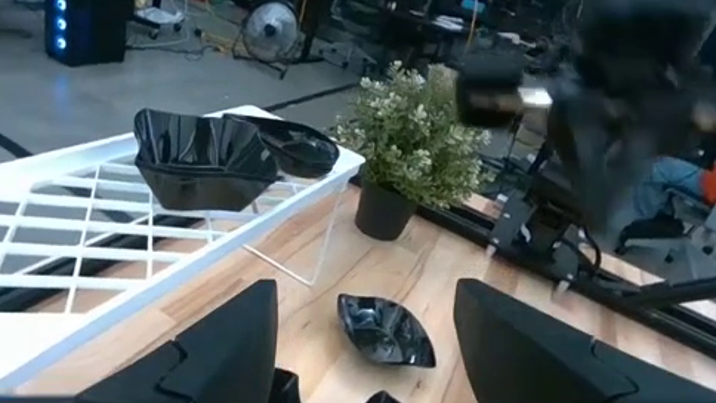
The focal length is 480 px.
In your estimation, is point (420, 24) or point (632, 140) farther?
point (420, 24)

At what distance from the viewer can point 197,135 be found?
0.341 metres

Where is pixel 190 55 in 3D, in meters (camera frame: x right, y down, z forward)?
(-1.410, -1.219, 3.967)

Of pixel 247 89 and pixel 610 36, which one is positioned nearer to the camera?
pixel 610 36

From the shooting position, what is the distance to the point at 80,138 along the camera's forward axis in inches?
90.30

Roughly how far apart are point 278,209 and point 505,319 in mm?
261

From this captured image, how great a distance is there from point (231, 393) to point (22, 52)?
383.2 centimetres

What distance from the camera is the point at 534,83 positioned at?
294 millimetres

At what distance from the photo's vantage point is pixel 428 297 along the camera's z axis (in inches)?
22.53

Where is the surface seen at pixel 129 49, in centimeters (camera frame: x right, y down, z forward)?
(-178.5, -118.3, 365.8)

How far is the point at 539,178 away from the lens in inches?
25.96

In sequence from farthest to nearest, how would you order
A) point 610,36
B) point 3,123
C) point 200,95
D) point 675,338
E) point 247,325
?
1. point 200,95
2. point 3,123
3. point 675,338
4. point 610,36
5. point 247,325

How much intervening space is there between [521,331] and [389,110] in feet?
1.600

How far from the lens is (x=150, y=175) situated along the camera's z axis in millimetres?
284

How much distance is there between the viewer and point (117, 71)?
3.222m

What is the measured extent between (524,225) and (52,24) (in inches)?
131.91

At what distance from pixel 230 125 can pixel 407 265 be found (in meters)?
0.337

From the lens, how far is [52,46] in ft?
9.899

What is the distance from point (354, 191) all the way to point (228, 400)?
2.267 feet

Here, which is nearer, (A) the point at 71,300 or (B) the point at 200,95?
(A) the point at 71,300

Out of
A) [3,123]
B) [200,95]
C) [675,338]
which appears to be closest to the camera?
[675,338]

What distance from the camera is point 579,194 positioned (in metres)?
0.284

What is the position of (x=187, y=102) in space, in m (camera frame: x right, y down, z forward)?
(-1.119, -0.642, 3.086)
